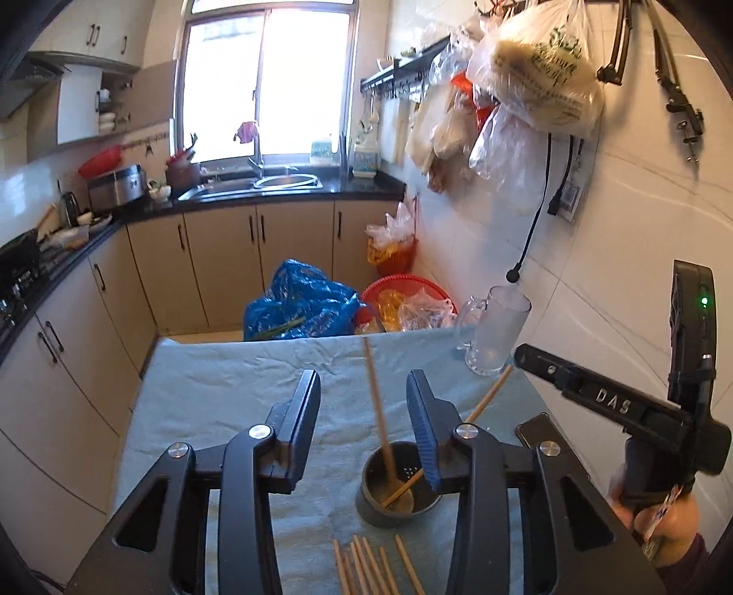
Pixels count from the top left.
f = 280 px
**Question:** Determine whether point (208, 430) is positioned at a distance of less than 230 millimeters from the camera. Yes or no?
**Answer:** no

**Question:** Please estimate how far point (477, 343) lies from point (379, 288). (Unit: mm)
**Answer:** 502 millimeters

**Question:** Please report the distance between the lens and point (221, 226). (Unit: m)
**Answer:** Depth: 1.168 meters.

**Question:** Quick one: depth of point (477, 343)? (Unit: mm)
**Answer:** Around 469 millimeters.

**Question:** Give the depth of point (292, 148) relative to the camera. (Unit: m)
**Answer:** The depth is 1.573 meters.

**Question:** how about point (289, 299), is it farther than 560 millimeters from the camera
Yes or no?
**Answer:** yes

